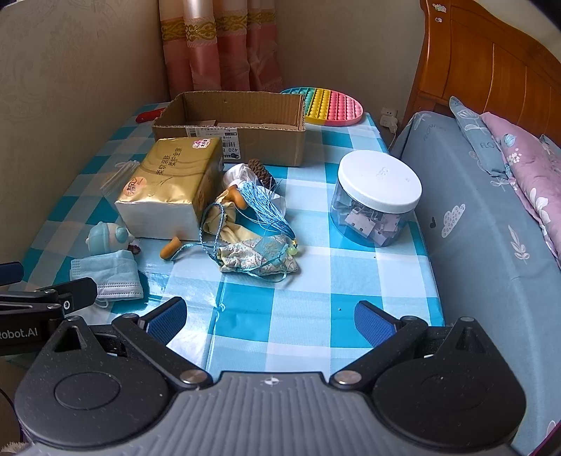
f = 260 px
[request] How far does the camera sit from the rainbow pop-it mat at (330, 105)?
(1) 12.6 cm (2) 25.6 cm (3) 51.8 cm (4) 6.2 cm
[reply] (3) 51.8 cm
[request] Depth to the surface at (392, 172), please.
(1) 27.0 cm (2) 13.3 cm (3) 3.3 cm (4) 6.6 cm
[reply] (1) 27.0 cm
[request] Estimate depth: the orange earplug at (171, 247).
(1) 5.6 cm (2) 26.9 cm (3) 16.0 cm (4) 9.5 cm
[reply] (2) 26.9 cm
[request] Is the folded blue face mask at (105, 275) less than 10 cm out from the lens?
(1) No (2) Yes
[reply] (1) No
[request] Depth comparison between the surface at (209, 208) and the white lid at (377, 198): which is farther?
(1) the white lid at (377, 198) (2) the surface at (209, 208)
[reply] (2) the surface at (209, 208)
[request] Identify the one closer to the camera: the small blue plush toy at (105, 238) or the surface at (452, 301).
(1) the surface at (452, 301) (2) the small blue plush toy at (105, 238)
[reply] (2) the small blue plush toy at (105, 238)
